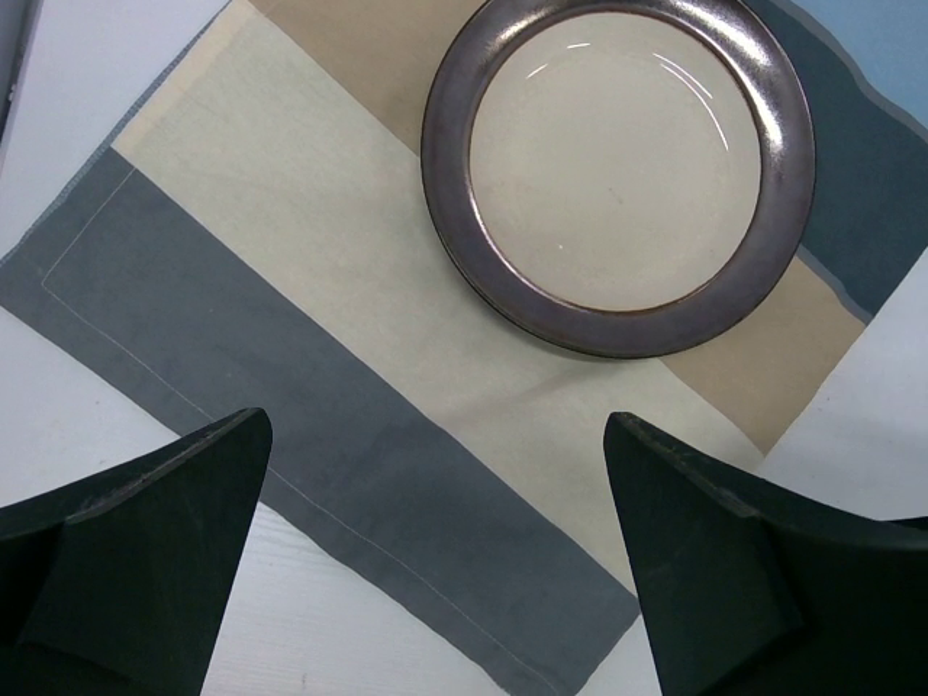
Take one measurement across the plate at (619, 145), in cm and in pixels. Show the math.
Actual size: about 22.2 cm
Edge pixels: (424, 179), (814, 179)
Apparent size = 814 - 424 = 390 px
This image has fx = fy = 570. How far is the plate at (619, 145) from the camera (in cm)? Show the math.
Depth = focal length * actual size / apparent size = 570 * 22.2 / 390 = 32.4 cm
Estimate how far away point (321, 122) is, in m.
0.317
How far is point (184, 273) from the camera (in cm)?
31.1
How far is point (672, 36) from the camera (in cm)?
32.2
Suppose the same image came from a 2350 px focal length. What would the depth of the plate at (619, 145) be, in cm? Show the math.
Depth = focal length * actual size / apparent size = 2350 * 22.2 / 390 = 133.8 cm
